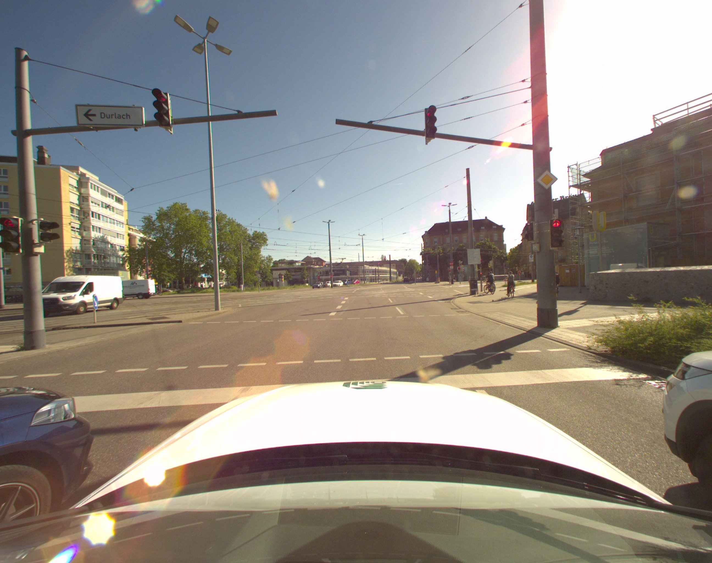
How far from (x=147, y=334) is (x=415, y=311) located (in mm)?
10427

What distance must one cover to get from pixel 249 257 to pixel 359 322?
70.9 metres

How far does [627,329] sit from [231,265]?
250 feet

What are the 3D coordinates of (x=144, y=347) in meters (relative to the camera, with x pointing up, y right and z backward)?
(-1.64, -5.32, -6.53)

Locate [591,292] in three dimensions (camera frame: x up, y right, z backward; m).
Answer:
(-0.62, 11.41, -13.17)

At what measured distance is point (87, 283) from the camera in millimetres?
17317

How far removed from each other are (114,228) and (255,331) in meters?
71.9

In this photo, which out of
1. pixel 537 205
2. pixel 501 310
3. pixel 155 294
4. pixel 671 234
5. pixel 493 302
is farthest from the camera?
pixel 155 294

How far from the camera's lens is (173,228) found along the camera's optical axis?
181ft

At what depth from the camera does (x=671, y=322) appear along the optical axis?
4.86 metres

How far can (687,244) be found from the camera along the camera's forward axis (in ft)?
69.8

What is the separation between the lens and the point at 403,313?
12.2 meters

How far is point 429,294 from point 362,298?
639cm

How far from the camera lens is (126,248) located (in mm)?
64993

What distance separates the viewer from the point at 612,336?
17.0 ft

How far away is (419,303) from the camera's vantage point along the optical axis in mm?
16734

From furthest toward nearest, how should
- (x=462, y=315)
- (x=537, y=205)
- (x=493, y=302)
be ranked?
(x=493, y=302) > (x=462, y=315) > (x=537, y=205)

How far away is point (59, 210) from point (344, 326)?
64489 millimetres

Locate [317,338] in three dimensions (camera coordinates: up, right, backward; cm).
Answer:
(-158, -119, -731)

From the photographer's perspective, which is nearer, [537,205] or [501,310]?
[537,205]

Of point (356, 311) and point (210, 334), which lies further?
point (356, 311)

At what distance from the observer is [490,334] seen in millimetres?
7213

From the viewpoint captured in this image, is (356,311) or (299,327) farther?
(356,311)
